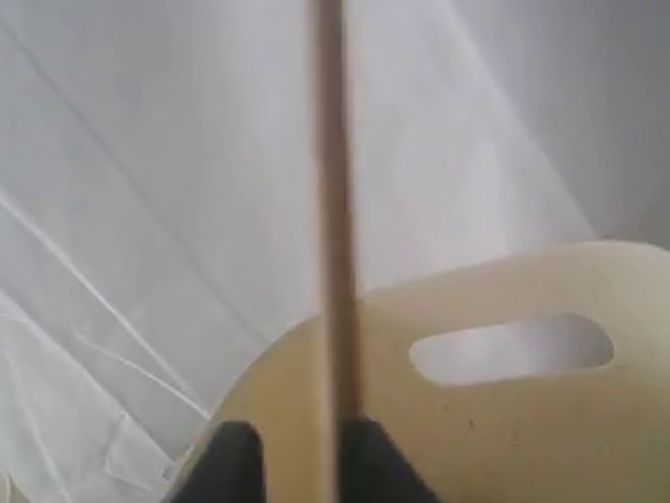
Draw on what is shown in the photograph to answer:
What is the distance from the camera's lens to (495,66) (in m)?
0.282

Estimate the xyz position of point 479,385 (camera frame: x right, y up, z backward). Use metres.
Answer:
(0.055, -0.051, -0.330)

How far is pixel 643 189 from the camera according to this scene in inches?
11.40

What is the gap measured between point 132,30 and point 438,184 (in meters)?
0.128

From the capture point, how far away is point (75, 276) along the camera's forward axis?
15.74 inches

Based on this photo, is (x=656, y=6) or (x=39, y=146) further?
(x=39, y=146)

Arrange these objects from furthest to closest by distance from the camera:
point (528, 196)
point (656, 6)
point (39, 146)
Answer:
point (39, 146) → point (528, 196) → point (656, 6)

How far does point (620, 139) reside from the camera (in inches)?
11.08

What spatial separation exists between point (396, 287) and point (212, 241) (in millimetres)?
92

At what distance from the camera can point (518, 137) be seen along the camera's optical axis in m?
0.292

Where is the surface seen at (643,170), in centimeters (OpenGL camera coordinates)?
(9.9, 2.6, -28.6)

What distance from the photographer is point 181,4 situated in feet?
1.012

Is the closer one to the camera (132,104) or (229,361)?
(132,104)

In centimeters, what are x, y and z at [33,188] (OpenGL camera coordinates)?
(-13.4, 2.8, -37.4)

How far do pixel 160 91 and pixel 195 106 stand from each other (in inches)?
0.59

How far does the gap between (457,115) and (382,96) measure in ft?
0.087

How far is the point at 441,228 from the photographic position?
32.2cm

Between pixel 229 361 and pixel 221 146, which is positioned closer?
pixel 221 146

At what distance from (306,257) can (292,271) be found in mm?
10

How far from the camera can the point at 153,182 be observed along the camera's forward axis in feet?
1.173

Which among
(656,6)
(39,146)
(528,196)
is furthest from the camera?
(39,146)

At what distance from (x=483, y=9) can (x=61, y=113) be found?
0.578ft

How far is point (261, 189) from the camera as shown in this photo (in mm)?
344
